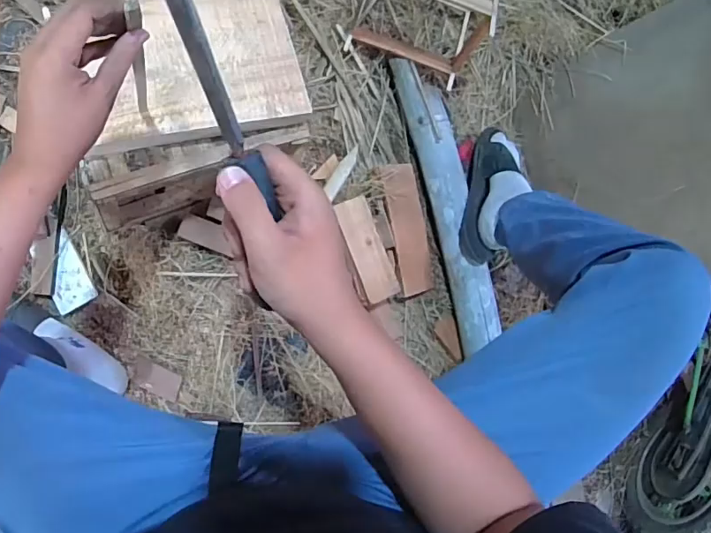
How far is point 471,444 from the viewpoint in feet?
1.288

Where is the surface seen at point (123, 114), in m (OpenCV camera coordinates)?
(-0.262, -0.177, 0.566)

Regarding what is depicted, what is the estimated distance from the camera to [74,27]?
30.4cm

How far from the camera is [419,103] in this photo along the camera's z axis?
3.190 ft

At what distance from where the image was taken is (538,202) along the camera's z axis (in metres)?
0.841

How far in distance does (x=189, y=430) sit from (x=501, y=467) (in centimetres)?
27.8

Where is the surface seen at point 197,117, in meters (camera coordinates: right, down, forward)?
(-0.181, -0.176, 0.601)

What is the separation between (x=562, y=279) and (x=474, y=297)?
313 mm

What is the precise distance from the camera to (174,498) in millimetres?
425

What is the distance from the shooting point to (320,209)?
359 millimetres

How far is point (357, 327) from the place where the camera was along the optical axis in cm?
36.4

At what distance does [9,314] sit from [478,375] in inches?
26.07

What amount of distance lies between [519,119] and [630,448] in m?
0.830

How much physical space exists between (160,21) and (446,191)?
57.3 centimetres

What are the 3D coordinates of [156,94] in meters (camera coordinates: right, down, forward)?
(-0.230, -0.207, 0.591)

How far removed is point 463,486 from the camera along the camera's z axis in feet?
1.260

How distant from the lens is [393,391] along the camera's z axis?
372mm
